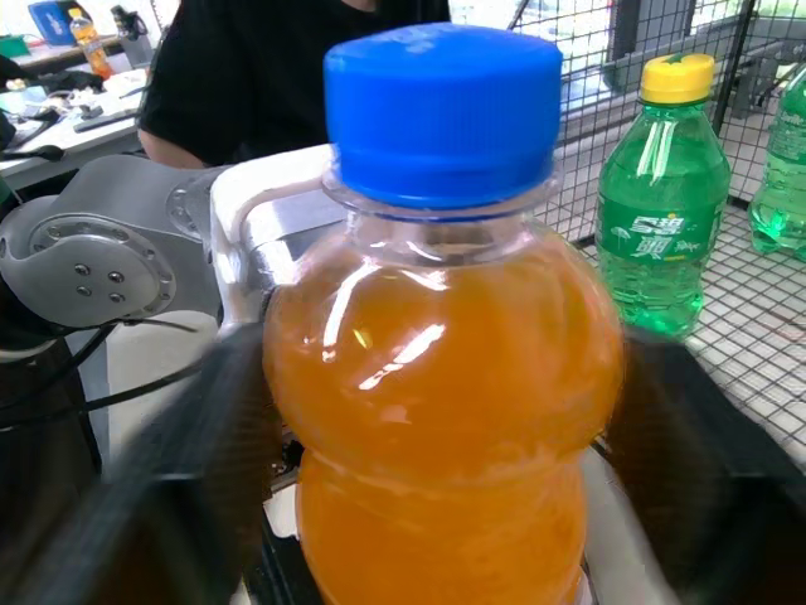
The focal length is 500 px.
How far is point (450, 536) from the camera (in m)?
0.081
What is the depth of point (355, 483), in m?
0.082
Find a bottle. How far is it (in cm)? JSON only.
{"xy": [443, 352], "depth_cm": 6.6}
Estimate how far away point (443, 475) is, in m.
0.070
